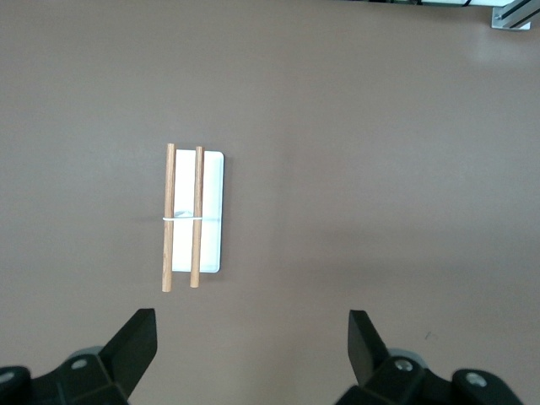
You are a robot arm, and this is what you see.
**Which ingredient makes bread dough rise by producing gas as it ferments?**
Yeast makes the dough rise.

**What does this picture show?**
It shows a robot gripper's view of a white rectangular object with two wooden sticks on a plain greyish-brown surface.

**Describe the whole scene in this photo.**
A plain greyish-brown surface fills most of the view, with a white rounded rectangular object and two wooden sticks lying on it left of centre. Two black gripper fingers reach in from the bottom corners. Part of a metallic structure shows at the top right edge.

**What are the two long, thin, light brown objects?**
They are wooden sticks.

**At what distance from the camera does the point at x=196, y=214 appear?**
It's 54.8 centimeters away.

